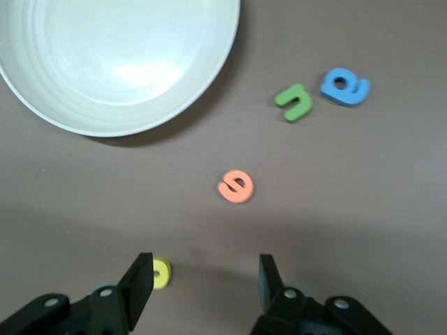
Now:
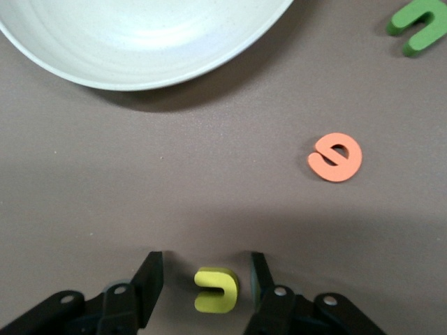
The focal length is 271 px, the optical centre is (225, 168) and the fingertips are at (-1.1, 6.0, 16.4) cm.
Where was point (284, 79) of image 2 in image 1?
[207, 130]
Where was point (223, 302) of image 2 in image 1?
[159, 281]
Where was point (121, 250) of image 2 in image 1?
[91, 244]
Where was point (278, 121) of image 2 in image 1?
[201, 159]
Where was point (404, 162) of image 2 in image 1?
[281, 191]
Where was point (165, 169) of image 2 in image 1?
[124, 187]
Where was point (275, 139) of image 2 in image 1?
[199, 171]
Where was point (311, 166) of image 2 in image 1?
[220, 191]
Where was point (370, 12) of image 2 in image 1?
[265, 90]
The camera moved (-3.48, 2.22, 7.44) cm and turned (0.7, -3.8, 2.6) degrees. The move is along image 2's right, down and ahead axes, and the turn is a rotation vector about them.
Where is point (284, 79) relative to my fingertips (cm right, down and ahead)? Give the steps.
In image 1: (207, 130)
Lens distortion: small
Without the rotation = (207, 130) rotated by (-0.7, 3.8, -2.6) degrees = (223, 134)
Shift in x = 223 − 284 = -61 px
Pixels from centre = 223 − 225 = -2 px
Depth = (focal length × move right − pixels from centre × move ahead) / shift = (271 × (-3.48) − (-2) × 7.44) / (-61) = (-943.08 − (-14.88)) / (-61) = -928.2 / (-61) = 15.2 cm
Right of the camera = (x − centre x) × depth / focal length = (284 − 225) × 15.2 / 271 = 3.3 cm
Down from the camera = (y − centre y) × depth / focal length = (79 − 168) × 15.2 / 271 = -5.0 cm
Offset = (right, down, depth) − fingertips = (3.3, -5.0, 15.2) − (-1.1, 6.0, 16.4) = (4.4, -11.0, -1.2) cm
Would the fingertips close on that exact spot? no
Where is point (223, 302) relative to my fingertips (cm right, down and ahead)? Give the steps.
In image 1: (159, 281)
Lens distortion: small
Without the rotation = (159, 281) rotated by (-0.7, 3.8, -2.6) degrees = (183, 286)
Shift in x = 183 − 223 = -40 px
Pixels from centre = 183 − 225 = -42 px
Depth = (focal length × move right − pixels from centre × move ahead) / shift = (271 × (-3.48) − (-42) × 7.44) / (-40) = (-943.08 − (-312.48)) / (-40) = -630.6 / (-40) = 15.8 cm
Right of the camera = (x − centre x) × depth / focal length = (223 − 225) × 15.8 / 271 = -0.1 cm
Down from the camera = (y − centre y) × depth / focal length = (302 − 168) × 15.8 / 271 = 7.8 cm
Offset = (right, down, depth) − fingertips = (-0.1, 7.8, 15.8) − (-1.1, 6.0, 16.4) = (1.0, 1.8, -0.6) cm
Would the fingertips close on that exact spot? no
